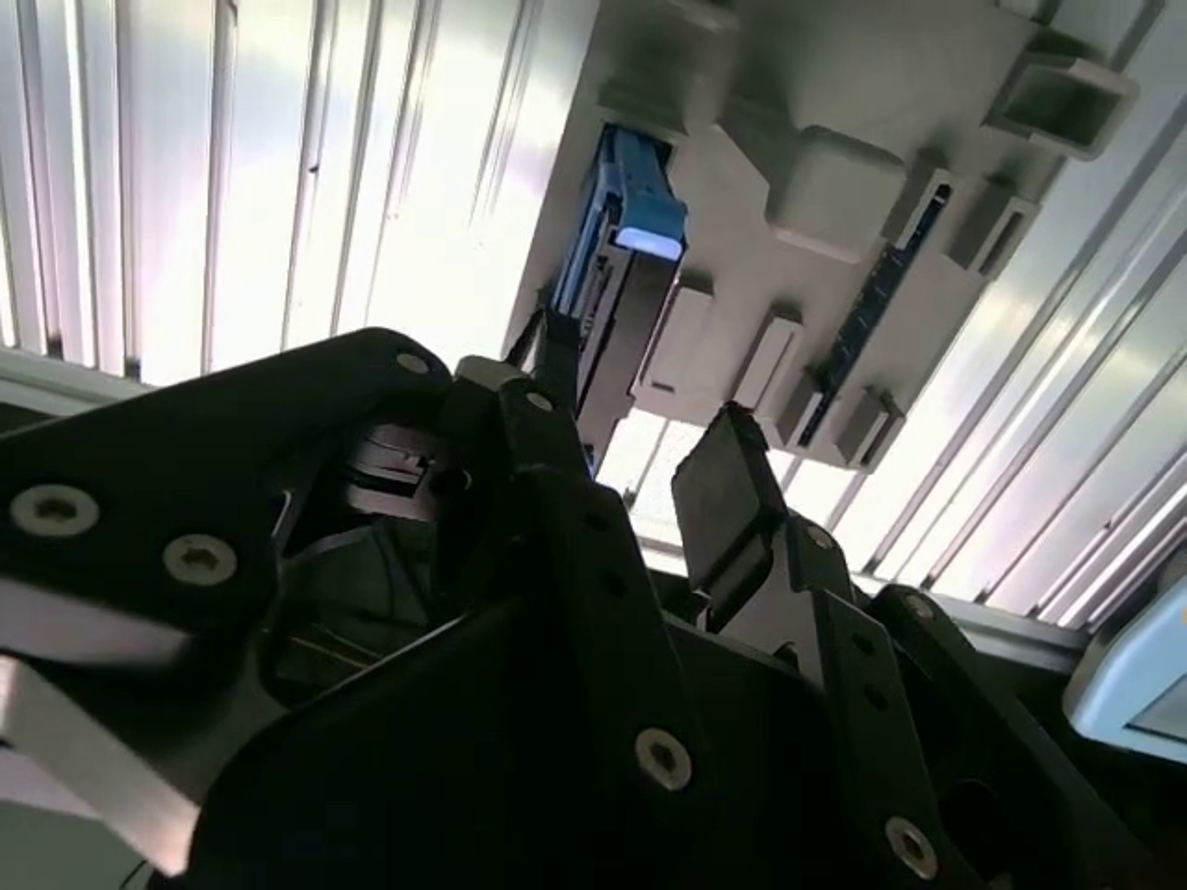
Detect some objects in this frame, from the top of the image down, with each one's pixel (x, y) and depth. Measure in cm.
blue black connector: [629, 206]; 18.5 cm
light blue plastic device: [1128, 690]; 44.9 cm

